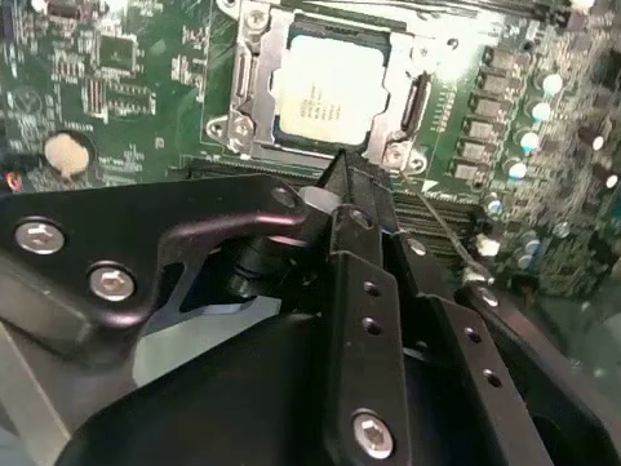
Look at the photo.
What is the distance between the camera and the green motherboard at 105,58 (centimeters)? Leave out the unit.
21.8

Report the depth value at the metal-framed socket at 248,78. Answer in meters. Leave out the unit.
0.215

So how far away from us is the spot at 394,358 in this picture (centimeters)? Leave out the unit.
8.1

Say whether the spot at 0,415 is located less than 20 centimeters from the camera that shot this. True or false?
true

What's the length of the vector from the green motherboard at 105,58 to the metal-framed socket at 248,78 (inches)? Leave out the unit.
2.5

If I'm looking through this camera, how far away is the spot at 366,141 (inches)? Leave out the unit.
9.0

